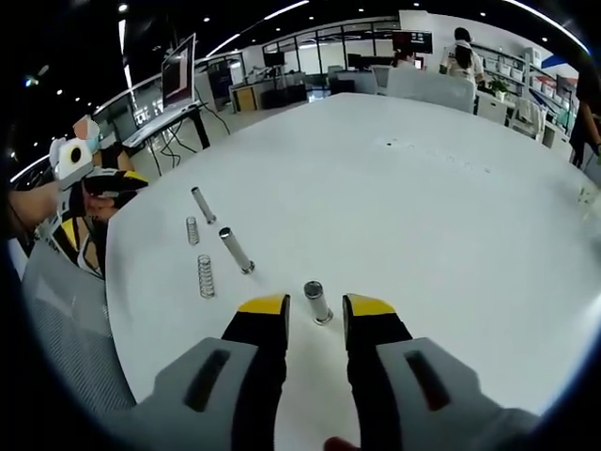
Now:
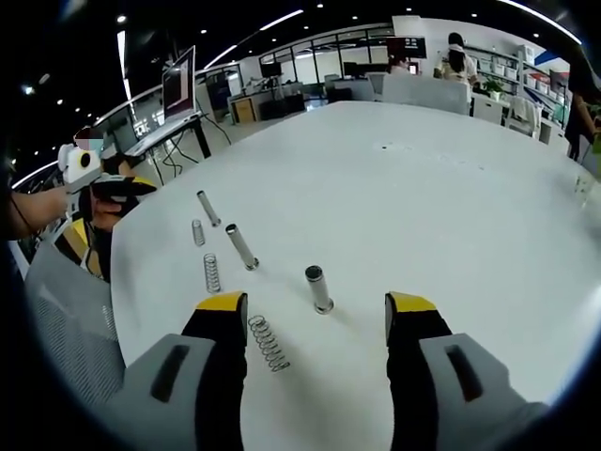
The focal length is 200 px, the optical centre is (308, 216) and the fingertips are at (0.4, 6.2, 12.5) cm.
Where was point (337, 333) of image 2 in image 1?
[334, 343]
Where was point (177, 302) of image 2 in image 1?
[171, 304]
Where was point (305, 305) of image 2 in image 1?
[303, 316]
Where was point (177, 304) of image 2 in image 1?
[171, 307]
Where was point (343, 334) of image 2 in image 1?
[340, 344]
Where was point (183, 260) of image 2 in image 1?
[177, 259]
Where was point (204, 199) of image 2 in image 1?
[198, 196]
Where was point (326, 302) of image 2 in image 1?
[324, 313]
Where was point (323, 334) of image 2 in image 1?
[321, 343]
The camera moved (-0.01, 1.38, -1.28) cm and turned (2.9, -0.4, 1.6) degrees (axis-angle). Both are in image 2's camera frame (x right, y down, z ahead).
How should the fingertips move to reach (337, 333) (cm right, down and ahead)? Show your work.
In image 1: (334, 343)
Lens distortion: too large to triangulate
Estimated depth ≈ 14.5 cm
Right of the camera ≈ 2.4 cm
Down from the camera ≈ 9.8 cm
From the fingertips = (right, down, depth) − fingertips = (2.4, 9.8, 14.5) − (0.4, 6.2, 12.5) = (2.0, 3.6, 2.0) cm
Would closing now pinch that exact spot? no
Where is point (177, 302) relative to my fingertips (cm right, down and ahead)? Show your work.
In image 1: (171, 304)
Lens distortion: too large to triangulate
Estimated depth ≈ 18.4 cm
Right of the camera ≈ -15.6 cm
Down from the camera ≈ 10.3 cm
From the fingertips = (right, down, depth) − fingertips = (-15.6, 10.3, 18.4) − (0.4, 6.2, 12.5) = (-16.0, 4.1, 5.9) cm
Would closing now pinch that exact spot? no
